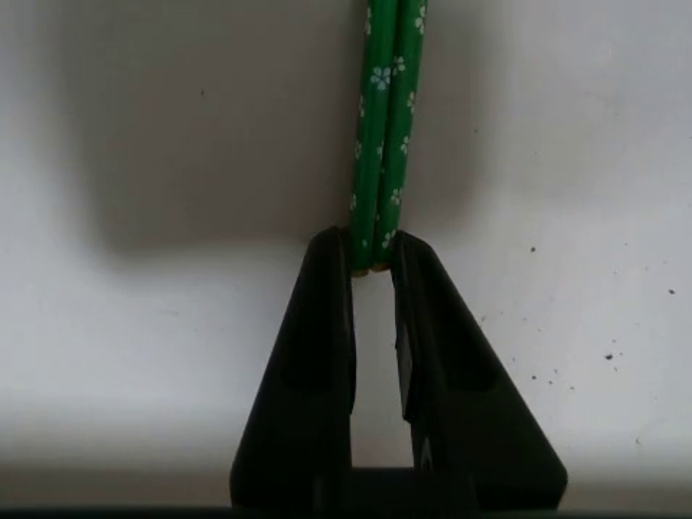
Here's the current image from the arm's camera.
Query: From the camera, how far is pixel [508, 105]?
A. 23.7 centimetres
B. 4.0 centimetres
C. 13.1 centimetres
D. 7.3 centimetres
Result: C.
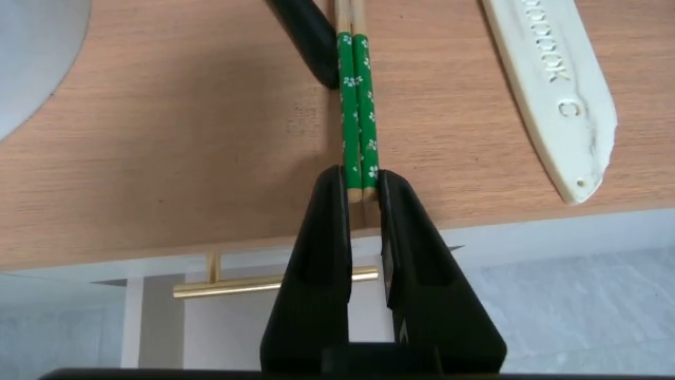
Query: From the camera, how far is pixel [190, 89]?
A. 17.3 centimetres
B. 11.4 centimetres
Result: A.
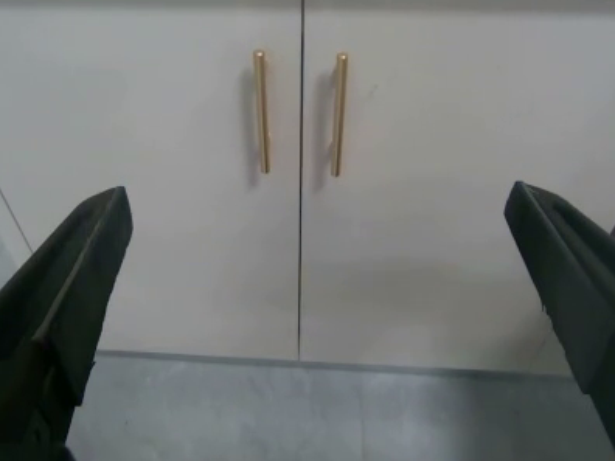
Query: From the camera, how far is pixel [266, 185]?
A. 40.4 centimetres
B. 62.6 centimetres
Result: B.
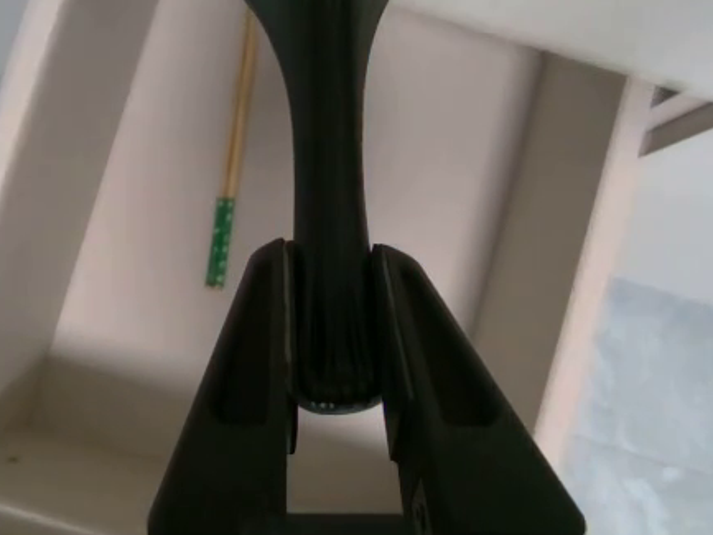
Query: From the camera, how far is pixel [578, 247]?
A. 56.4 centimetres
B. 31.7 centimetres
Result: B.
